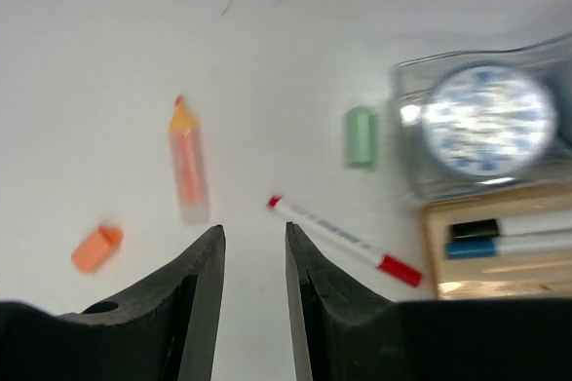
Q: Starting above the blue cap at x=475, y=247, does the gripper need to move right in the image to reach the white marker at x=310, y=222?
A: No
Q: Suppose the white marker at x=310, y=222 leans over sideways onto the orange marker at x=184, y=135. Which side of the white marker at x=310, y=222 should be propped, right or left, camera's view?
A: Left
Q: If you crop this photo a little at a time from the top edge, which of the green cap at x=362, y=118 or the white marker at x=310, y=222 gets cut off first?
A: The green cap
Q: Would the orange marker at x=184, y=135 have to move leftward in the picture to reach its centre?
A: No
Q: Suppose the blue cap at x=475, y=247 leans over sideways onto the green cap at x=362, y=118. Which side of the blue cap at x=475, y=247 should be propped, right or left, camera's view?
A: Left
